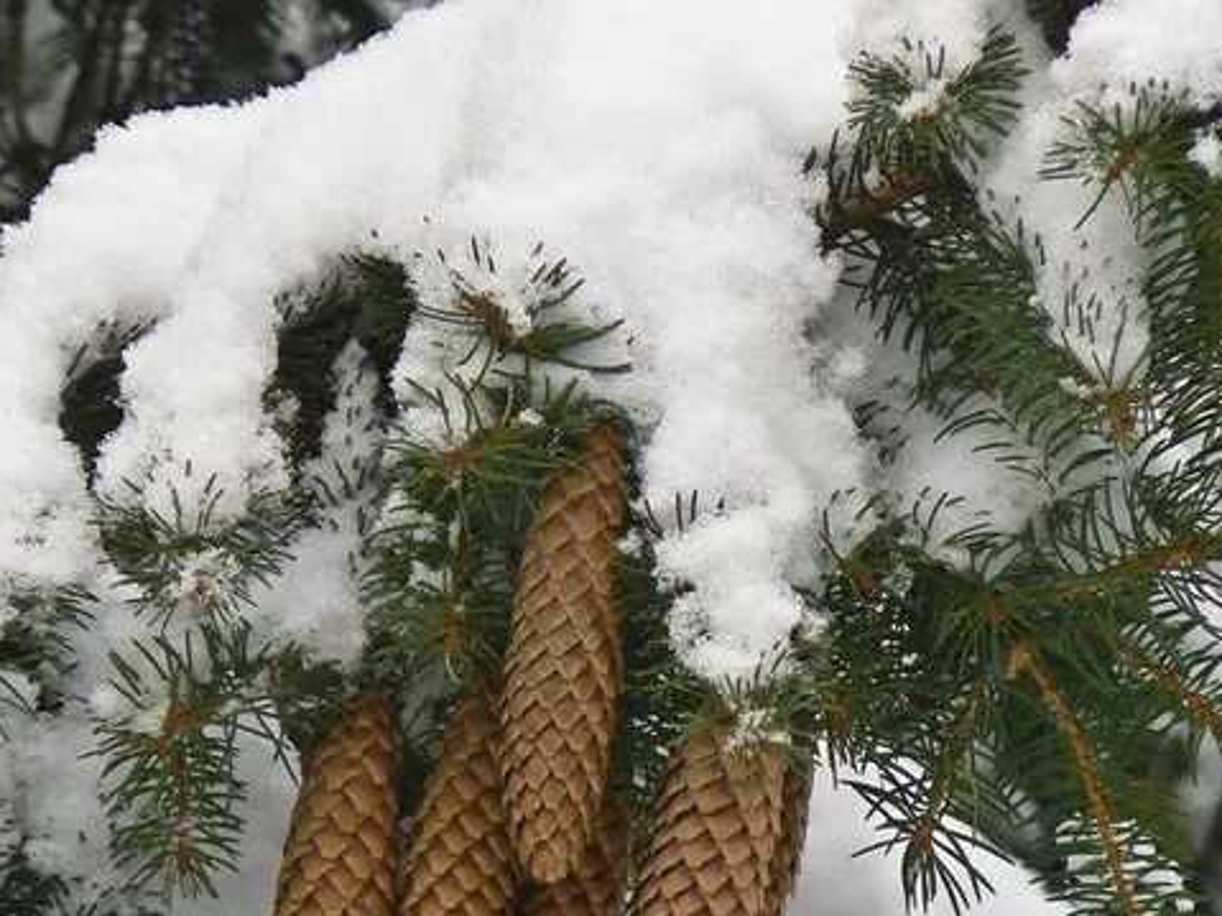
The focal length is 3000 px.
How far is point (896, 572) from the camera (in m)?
0.854
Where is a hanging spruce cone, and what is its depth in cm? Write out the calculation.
Position in the image: (562, 664)
Opposite edges: (542, 879), (598, 429)
Apparent size = √((598 - 542)² + (879 - 429)²) = 453 px
Actual size ≈ 12.1 cm
Distance from the camera = focal length · actual size / apparent size = 3000 · 12.1 / 453 = 80.1 cm
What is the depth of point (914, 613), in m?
0.853
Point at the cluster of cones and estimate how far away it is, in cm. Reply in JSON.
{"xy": [524, 866], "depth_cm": 80.5}
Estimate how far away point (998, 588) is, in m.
0.843
